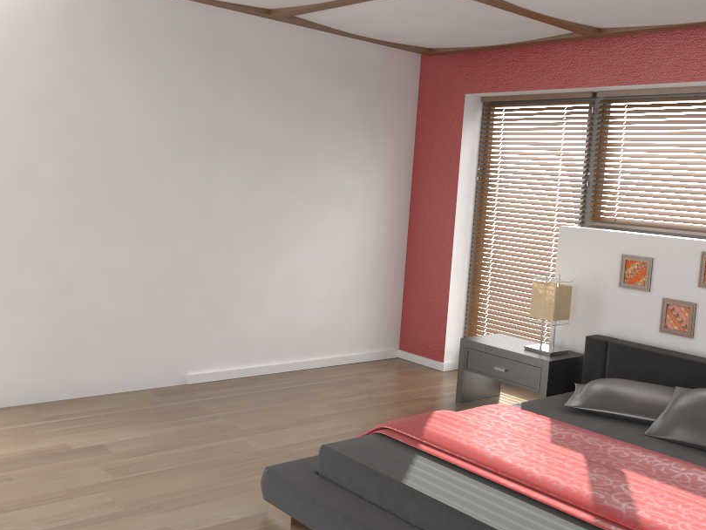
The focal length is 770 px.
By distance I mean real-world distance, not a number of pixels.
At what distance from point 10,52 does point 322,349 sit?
114 inches

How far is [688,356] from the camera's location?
4184 millimetres

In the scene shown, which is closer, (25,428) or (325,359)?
(25,428)

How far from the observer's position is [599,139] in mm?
5052

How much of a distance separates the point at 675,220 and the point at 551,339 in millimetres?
1079

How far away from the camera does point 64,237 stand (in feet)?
14.6

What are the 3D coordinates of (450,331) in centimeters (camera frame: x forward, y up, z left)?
(593, -51, -75)

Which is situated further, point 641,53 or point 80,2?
point 641,53

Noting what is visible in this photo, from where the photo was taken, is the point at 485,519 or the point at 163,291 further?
the point at 163,291

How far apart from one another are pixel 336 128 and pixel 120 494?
314cm

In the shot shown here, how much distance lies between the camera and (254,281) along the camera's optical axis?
17.5 feet

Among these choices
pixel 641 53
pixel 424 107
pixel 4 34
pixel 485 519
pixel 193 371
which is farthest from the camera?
pixel 424 107

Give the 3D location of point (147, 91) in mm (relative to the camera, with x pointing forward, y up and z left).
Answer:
(4655, 1050, 1238)

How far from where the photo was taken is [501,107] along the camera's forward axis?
575cm

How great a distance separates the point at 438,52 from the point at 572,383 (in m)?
2.50

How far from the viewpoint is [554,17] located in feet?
13.8

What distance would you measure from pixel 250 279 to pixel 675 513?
332 centimetres

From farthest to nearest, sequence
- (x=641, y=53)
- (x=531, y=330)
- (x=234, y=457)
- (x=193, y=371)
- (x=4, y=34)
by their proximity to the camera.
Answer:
(x=531, y=330), (x=193, y=371), (x=641, y=53), (x=4, y=34), (x=234, y=457)

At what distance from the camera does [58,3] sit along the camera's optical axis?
4256 mm

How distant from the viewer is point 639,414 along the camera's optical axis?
3.75 metres

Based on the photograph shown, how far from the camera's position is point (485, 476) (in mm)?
2901

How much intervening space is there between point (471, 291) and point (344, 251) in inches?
40.2

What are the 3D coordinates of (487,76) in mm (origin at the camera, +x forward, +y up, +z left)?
(5544, 1367, -976)
